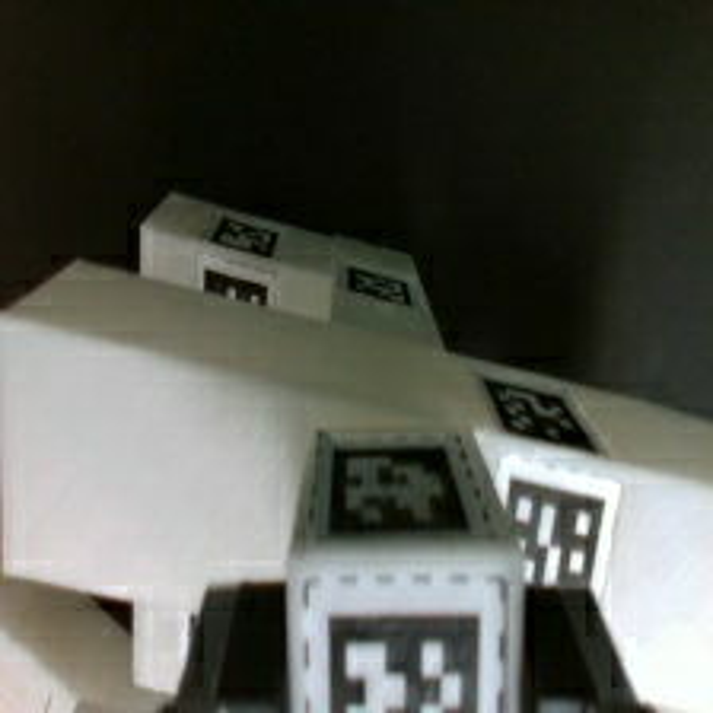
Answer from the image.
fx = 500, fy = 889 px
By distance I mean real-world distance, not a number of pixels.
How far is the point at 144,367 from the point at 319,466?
They're about 3.6 centimeters apart.
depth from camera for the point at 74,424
That's 9.2 centimeters.
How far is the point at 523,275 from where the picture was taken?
Roughly 19.3 centimeters from the viewpoint.
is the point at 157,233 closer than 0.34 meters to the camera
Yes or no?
yes
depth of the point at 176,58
The point at 176,58 sits about 17.6 centimeters away.
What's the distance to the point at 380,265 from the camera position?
About 17.2 centimeters.
